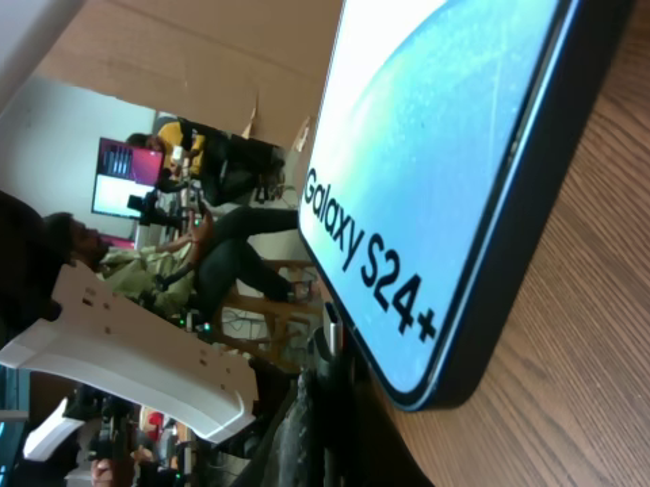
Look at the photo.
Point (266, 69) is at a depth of 80.9 cm.
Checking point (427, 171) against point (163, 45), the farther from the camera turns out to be point (163, 45).
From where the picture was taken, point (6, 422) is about 406.6 cm away.
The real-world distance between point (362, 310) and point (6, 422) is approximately 516.3 cm.
